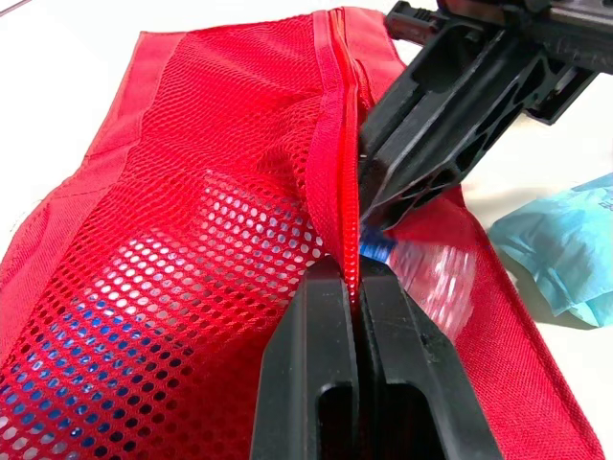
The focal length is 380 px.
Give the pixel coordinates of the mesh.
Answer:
(220, 219)

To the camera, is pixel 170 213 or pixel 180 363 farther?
pixel 170 213

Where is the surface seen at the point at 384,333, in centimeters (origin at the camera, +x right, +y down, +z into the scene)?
(1.3, 1.7, 6.2)

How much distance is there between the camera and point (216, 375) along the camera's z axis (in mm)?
91

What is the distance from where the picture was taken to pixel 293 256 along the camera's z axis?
11.5 cm

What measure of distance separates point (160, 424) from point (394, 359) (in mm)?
58

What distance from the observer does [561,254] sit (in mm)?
155

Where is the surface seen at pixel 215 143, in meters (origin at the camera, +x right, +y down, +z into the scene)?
(-0.037, -0.035, 0.151)

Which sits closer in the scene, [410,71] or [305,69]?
[410,71]

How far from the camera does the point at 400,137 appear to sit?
10.1 cm

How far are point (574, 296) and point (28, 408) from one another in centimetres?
18.4

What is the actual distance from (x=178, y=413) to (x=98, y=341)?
1.29 inches

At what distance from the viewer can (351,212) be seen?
8.4 cm

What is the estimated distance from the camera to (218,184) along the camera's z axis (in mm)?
136

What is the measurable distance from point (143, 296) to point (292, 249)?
45 mm

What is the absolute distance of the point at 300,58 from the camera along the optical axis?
168mm

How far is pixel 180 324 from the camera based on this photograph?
0.10 metres
